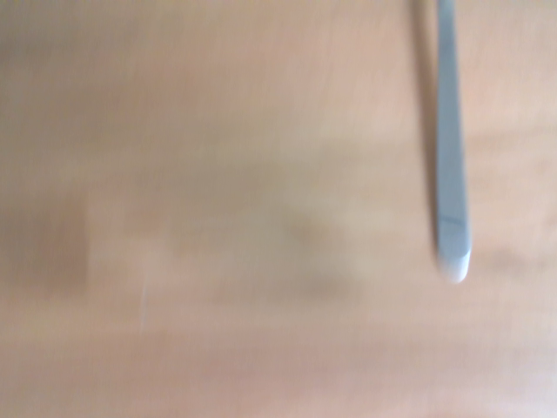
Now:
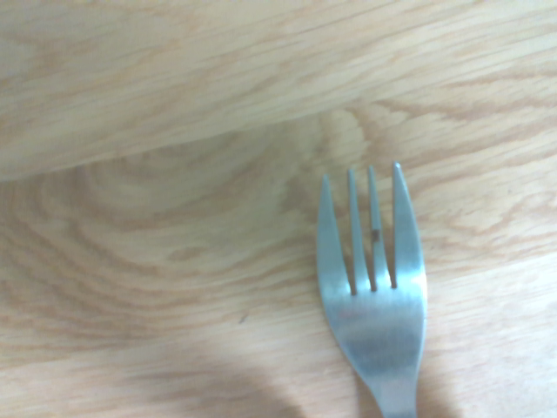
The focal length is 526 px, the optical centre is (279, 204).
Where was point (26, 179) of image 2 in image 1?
out of view
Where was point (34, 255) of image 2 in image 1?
out of view
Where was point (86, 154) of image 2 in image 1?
out of view
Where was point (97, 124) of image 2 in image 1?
out of view
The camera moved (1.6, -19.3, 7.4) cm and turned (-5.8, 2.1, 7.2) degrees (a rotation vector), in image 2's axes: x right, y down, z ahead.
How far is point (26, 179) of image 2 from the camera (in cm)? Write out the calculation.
In image 1: out of view, so can't triangulate
Depth: about 14.4 cm
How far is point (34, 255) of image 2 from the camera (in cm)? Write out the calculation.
In image 1: out of view, so can't triangulate
Depth: about 14.5 cm
